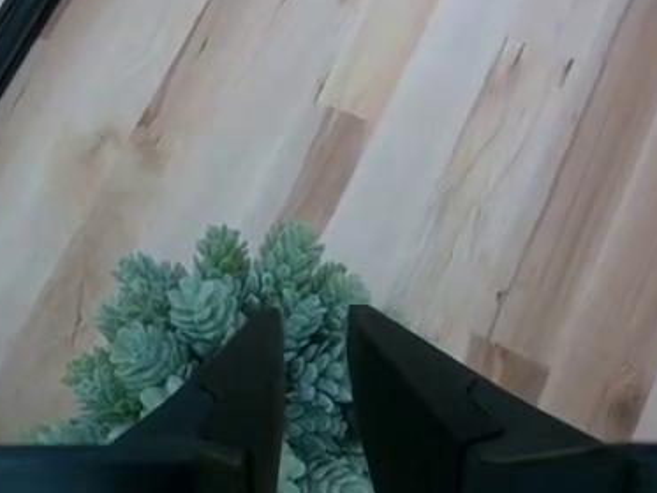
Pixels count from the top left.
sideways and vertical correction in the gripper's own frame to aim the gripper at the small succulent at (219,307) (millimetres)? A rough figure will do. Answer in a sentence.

It's 23mm to the left and 27mm down in the gripper's frame.

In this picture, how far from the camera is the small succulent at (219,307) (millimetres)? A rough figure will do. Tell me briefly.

179mm or so.

